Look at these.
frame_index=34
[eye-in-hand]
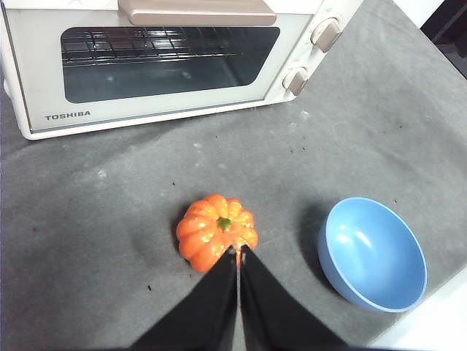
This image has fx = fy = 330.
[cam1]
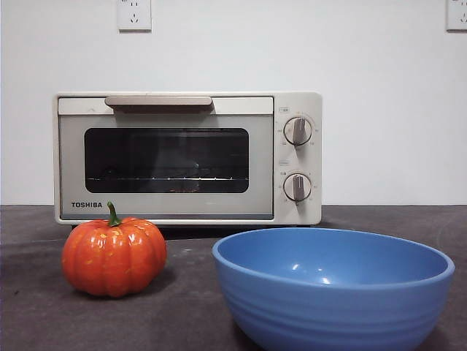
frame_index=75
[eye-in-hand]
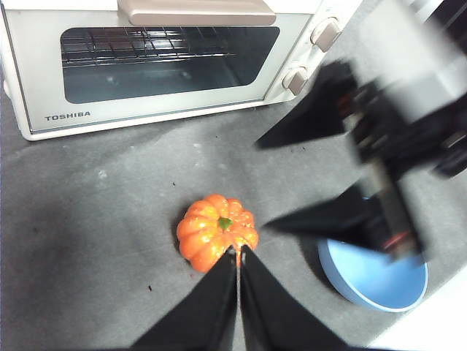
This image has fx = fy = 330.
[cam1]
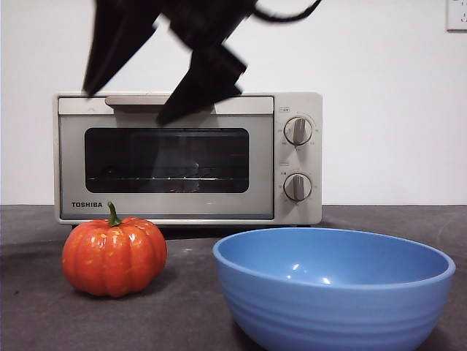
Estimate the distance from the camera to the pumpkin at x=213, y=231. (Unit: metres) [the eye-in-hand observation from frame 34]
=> The camera sees the pumpkin at x=213, y=231 at a depth of 0.333 metres.
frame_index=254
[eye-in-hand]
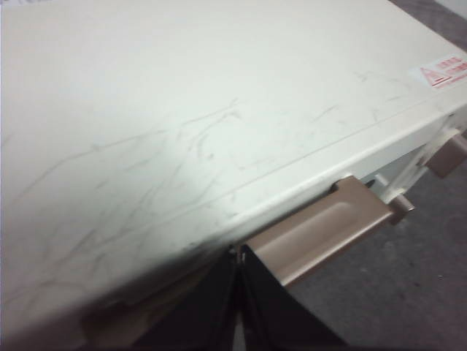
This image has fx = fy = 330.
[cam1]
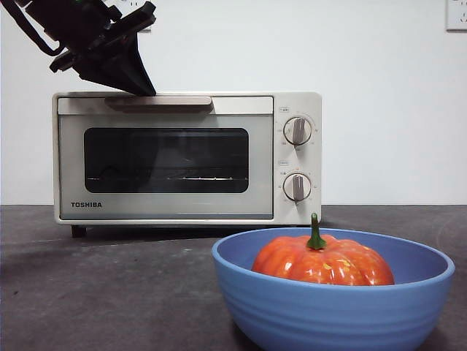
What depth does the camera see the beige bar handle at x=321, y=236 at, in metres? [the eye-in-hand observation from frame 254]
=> Along the camera's viewing axis, the beige bar handle at x=321, y=236 is 0.140 metres out.
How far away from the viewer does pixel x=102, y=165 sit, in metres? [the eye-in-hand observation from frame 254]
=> The distance from the camera to pixel x=102, y=165 is 0.133 metres.
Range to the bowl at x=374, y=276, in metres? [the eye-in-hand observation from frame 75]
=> Judging by eye, the bowl at x=374, y=276 is 0.420 metres from the camera.
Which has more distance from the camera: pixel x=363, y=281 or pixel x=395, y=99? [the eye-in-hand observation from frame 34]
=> Of pixel x=395, y=99 and pixel x=363, y=281, the one farther from the camera is pixel x=395, y=99.
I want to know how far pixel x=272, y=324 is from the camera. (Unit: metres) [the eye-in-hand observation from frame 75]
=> Pixel x=272, y=324 lies at roughly 0.071 metres from the camera.
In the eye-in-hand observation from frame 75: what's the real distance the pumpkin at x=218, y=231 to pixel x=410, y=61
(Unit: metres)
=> The distance from the pumpkin at x=218, y=231 to pixel x=410, y=61 is 0.681 metres.
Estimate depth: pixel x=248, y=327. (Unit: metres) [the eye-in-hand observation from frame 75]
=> The distance from the camera to pixel x=248, y=327 is 0.097 metres.
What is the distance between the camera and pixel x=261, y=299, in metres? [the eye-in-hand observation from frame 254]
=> From where the picture was taken, pixel x=261, y=299 is about 0.081 metres away.
